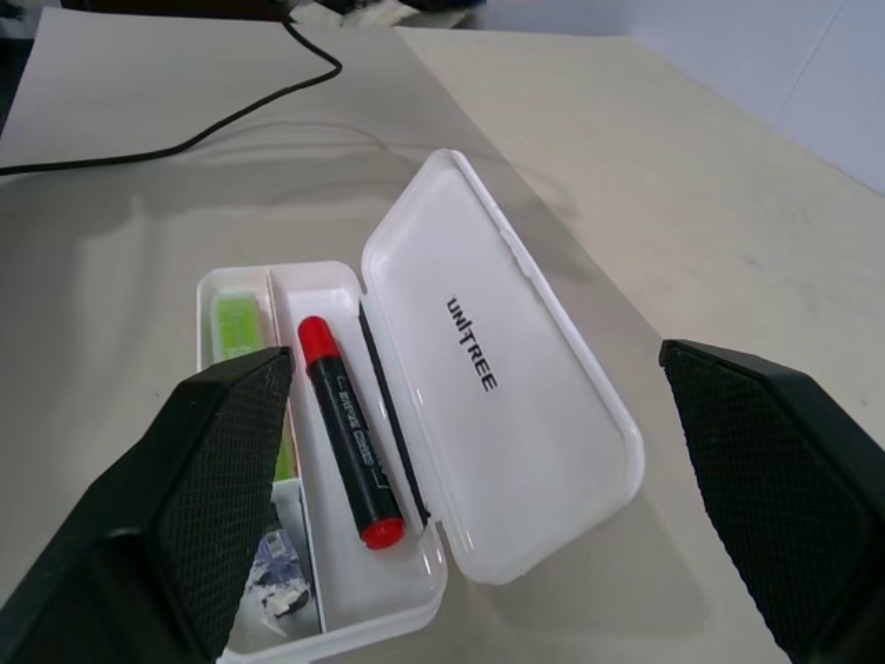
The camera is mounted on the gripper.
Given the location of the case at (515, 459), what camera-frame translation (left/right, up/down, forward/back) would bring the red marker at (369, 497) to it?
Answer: Right by 5.5 cm, then up by 1.9 cm, then back by 1.6 cm
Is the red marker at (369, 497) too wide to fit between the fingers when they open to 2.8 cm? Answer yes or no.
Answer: No
